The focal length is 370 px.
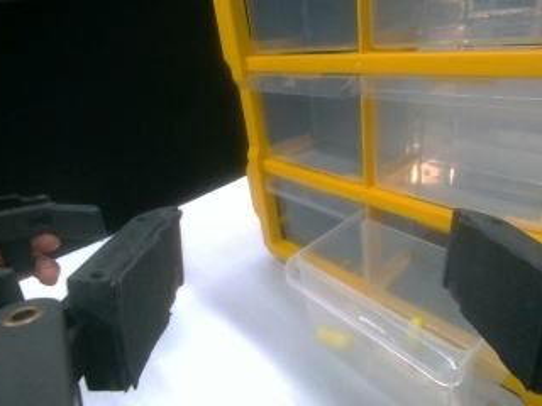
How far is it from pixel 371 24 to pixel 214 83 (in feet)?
2.47

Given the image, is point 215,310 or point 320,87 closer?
point 320,87

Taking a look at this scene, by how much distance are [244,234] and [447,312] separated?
27.4 cm

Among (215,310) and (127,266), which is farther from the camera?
(215,310)

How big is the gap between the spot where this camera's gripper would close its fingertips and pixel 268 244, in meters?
0.29

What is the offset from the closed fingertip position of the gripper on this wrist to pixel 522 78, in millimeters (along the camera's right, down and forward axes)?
(105, -66, 54)

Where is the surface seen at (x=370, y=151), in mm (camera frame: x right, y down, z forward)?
(70, -37, 259)

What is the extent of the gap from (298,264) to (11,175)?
76.0cm

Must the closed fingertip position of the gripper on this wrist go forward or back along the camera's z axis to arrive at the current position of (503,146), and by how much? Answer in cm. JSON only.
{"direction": "forward", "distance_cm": 8.1}

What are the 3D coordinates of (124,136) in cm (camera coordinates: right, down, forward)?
(-33.2, -15.2, 83.9)

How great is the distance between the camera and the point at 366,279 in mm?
292

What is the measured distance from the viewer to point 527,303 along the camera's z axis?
70 mm

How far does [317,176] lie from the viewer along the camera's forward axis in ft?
1.02

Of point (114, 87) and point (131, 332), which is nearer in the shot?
point (131, 332)

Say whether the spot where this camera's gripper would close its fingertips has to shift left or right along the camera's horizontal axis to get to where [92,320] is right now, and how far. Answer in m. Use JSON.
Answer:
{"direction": "left", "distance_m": 0.042}

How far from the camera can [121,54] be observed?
79.8 centimetres

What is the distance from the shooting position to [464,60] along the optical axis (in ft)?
0.60

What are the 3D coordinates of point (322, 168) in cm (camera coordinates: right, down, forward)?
(4.4, -2.9, 30.8)

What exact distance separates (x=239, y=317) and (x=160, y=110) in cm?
65.9

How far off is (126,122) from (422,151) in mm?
752

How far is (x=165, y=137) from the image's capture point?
35.04 inches

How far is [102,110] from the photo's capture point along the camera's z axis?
2.638 ft

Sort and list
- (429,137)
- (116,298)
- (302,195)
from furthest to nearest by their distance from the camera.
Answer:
(302,195)
(429,137)
(116,298)

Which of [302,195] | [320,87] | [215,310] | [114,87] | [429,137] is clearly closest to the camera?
[429,137]

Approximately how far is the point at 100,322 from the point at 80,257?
0.47m

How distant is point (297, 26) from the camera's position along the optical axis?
0.900 feet

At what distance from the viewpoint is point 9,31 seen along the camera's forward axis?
0.70 meters
